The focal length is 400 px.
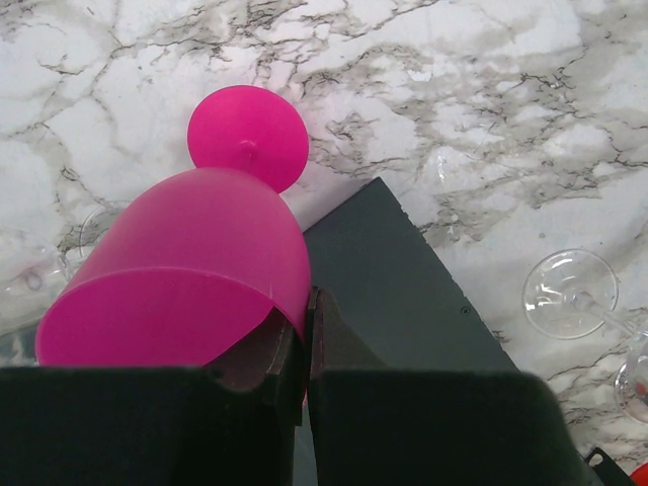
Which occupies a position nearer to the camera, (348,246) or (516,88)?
(348,246)

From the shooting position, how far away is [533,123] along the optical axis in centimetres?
26.9

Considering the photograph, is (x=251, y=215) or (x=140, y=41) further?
(x=140, y=41)

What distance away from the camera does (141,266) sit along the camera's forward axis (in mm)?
96

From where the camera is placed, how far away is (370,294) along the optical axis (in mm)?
247

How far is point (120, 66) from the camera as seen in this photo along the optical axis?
0.879ft

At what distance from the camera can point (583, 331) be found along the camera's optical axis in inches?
11.63

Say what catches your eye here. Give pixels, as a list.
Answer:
- pink wine glass (192, 263)

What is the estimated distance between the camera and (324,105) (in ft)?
0.89

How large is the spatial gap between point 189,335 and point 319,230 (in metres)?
0.11

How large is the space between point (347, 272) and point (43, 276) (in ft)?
0.77

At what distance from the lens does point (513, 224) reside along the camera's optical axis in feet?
0.93

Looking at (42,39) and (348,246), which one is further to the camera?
(42,39)

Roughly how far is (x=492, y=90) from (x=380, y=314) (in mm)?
168

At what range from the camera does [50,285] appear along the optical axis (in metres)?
0.30

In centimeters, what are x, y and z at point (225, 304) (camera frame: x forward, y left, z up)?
(15.4, 4.0, -2.2)

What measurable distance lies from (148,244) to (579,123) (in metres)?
0.29

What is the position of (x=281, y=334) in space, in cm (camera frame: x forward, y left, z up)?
(9.6, 1.1, -2.1)
